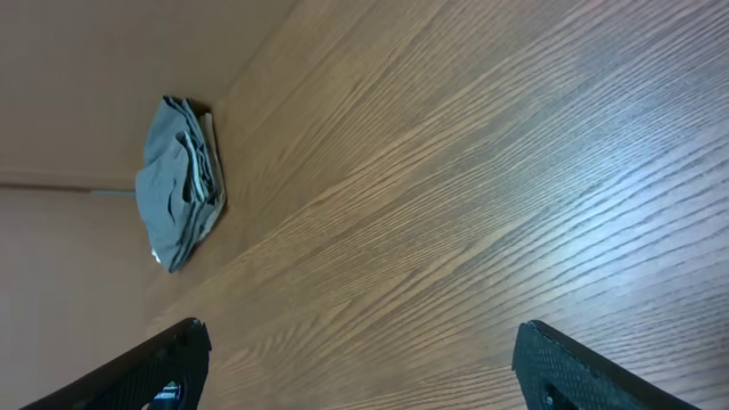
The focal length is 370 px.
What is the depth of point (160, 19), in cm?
62.0
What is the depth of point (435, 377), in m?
0.40
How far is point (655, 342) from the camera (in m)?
0.28
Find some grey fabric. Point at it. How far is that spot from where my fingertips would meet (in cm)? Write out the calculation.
Where the fingertips would meet: pixel (360, 339), depth ≈ 9.5 cm
Grey fabric: pixel (178, 183), depth ≈ 72.7 cm
Ahead = object depth - fingertip depth = 72.7 - 9.5 = 63.2 cm
Right of the fingertips ≈ -36.1 cm
Down from the fingertips ≈ -7.4 cm
Straight-line distance = sqrt(ahead^2 + right^2 + down^2) = sqrt(63.2^2 + (-36.1)^2 + (-7.4)^2) = 73.2 cm
